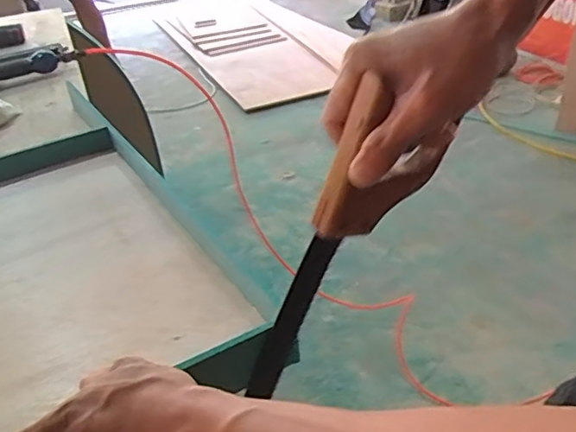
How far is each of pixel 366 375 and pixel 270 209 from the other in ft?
3.076

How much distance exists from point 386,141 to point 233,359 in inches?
7.77

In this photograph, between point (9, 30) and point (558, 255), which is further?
point (558, 255)

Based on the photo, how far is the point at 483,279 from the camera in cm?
178.7

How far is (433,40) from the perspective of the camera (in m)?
0.351

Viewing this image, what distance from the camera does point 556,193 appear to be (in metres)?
2.090

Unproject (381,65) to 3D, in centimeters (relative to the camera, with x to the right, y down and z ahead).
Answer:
(5.7, -9.2, 35.7)

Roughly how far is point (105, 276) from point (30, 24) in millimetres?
1249

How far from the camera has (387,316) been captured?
1581 millimetres

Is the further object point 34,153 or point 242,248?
point 242,248

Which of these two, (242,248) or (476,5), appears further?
(242,248)

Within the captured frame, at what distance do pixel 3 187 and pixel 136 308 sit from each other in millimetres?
338

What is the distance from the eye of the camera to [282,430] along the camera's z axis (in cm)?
26.8

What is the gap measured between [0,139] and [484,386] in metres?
1.213

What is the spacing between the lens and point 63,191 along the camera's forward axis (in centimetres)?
70.8

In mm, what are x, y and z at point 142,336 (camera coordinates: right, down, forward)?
(-124, 102, 481)

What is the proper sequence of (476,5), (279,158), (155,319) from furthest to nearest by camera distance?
(279,158)
(155,319)
(476,5)

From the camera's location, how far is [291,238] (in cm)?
202.9

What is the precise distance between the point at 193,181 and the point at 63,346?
5.913ft

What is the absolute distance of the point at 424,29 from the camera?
0.358 m

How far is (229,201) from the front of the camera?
222.3 centimetres

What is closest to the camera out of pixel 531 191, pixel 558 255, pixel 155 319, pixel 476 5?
pixel 476 5

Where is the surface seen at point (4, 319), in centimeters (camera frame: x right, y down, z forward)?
(-26.0, 9.5, 51.3)
